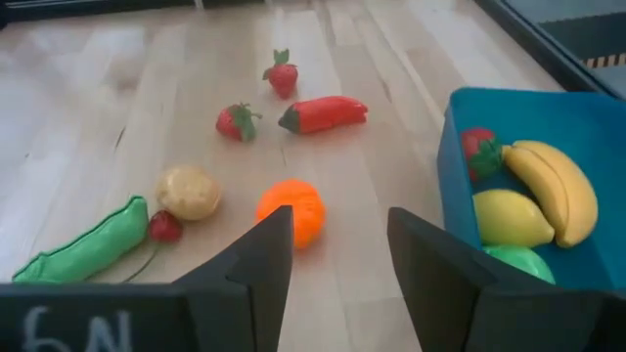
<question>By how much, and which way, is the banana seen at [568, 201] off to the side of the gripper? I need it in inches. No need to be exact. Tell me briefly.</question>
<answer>About 7 in right.</answer>
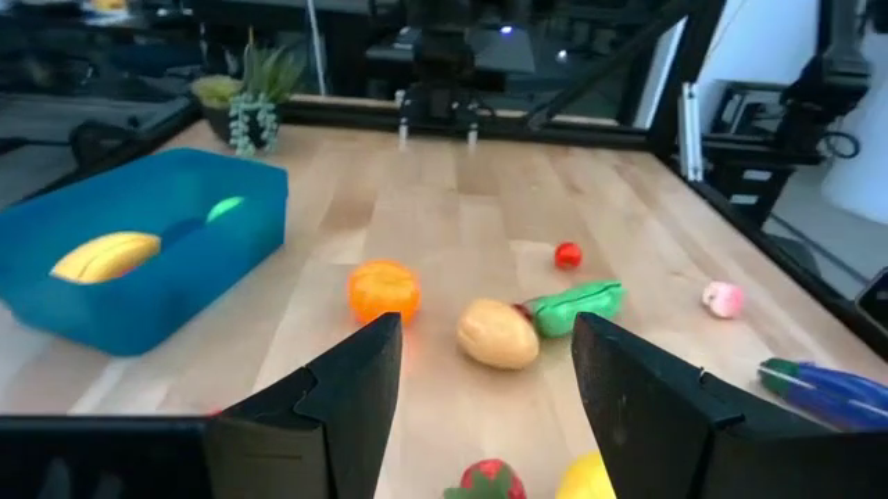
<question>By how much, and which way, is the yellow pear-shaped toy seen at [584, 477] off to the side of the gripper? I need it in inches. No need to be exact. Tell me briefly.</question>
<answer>About 2 in right.</answer>
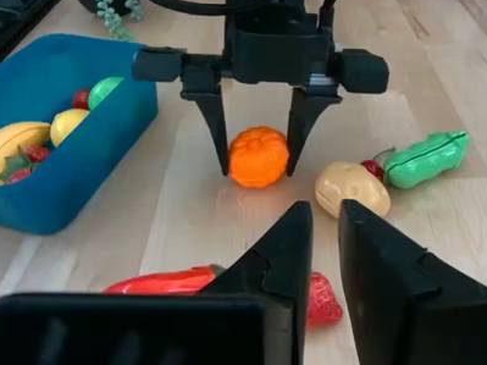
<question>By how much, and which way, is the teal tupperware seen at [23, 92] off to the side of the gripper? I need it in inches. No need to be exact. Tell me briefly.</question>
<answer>About 10 in left.</answer>
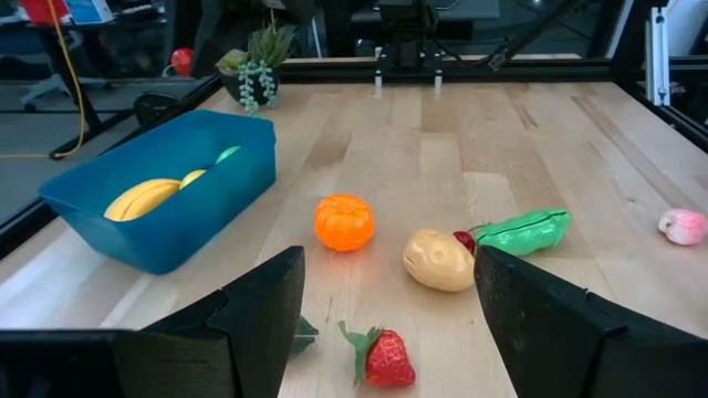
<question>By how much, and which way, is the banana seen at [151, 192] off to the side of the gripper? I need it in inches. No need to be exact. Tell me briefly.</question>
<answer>About 8 in left.</answer>
